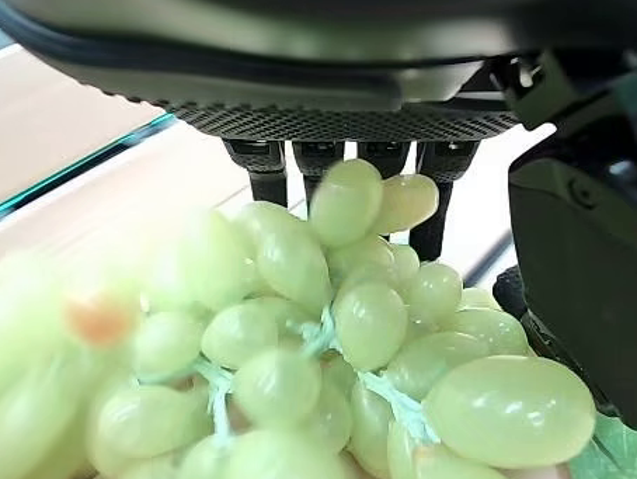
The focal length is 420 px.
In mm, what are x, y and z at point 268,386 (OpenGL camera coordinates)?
(-10, -30, -86)

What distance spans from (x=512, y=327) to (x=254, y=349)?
0.058 m

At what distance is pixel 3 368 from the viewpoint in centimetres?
11.1

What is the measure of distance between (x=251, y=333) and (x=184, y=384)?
0.023 meters

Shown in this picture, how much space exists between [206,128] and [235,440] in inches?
2.54

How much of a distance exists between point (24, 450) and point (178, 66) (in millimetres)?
110

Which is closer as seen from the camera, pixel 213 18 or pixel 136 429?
pixel 213 18

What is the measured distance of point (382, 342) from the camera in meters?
0.089

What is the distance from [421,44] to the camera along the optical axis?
52mm

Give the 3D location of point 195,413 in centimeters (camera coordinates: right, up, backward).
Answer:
(-2.8, -4.0, -9.6)

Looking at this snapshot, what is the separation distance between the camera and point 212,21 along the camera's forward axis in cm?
5.2

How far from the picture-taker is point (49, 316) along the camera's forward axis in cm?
10.6

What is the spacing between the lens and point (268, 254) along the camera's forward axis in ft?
0.320

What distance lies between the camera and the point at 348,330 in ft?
0.296

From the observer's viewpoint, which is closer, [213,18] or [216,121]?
[213,18]

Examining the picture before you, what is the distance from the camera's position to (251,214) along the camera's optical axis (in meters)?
0.106

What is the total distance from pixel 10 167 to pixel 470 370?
257 millimetres

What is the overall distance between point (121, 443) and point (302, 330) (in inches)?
1.79

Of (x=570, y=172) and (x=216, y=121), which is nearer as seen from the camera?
(x=570, y=172)

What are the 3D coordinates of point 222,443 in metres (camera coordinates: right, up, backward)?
(-0.020, -0.043, -0.089)

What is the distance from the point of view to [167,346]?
0.324 feet
